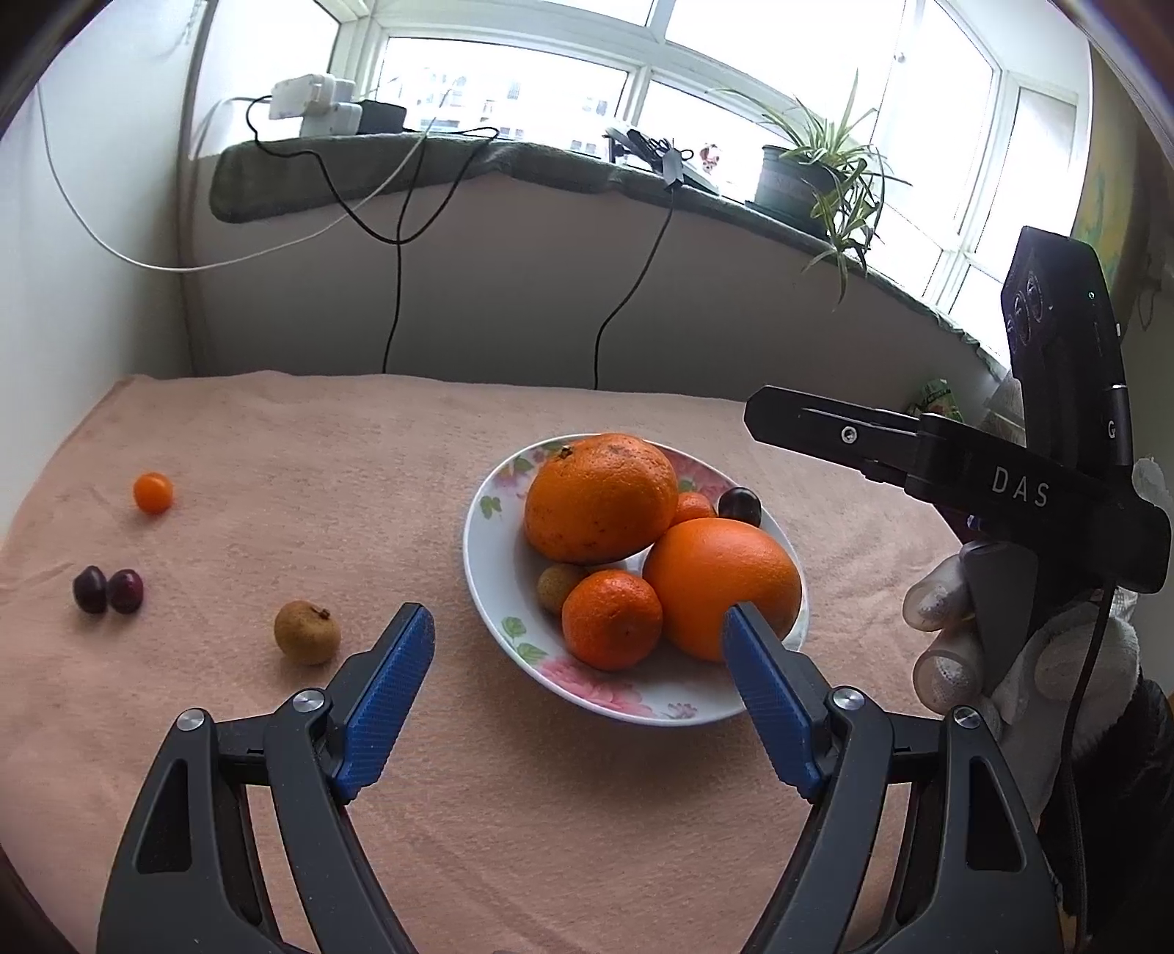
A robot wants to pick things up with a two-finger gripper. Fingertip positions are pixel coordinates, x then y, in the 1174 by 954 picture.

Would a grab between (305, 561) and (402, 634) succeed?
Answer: No

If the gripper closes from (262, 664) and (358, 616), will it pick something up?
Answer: Yes

